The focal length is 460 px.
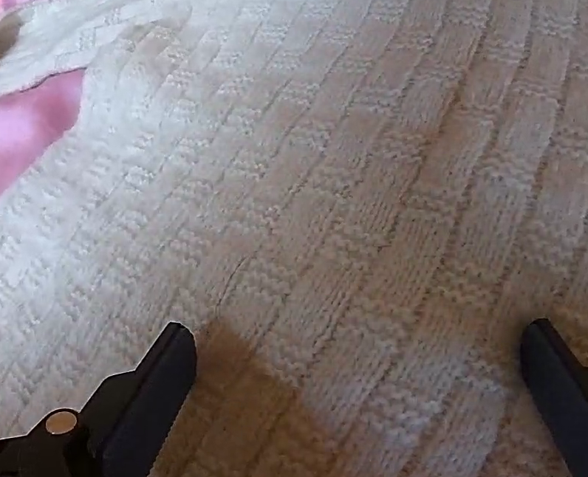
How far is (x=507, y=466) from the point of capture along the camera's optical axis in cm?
10.6

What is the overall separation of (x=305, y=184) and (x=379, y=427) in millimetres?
88

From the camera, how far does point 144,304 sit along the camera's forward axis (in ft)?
0.553

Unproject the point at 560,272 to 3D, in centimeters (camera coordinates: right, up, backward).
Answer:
(8.2, -1.1, -12.4)

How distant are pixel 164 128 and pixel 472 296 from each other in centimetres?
15.4

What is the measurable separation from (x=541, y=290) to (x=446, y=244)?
0.034 meters

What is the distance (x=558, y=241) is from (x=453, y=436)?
70 mm

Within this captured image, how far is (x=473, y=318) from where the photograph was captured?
0.128m

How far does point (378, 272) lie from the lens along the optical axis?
0.145 m

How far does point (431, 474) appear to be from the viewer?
11.2 cm

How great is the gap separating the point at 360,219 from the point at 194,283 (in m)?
0.065

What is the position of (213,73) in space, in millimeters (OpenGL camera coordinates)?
(-41, 79, -210)

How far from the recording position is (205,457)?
0.135 metres

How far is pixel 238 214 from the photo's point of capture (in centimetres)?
17.1

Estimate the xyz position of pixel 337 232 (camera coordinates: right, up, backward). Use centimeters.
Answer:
(1.5, 0.2, -15.5)

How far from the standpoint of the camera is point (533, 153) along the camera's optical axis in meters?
0.142

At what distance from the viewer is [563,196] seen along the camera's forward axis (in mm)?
133

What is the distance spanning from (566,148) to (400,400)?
0.104 m
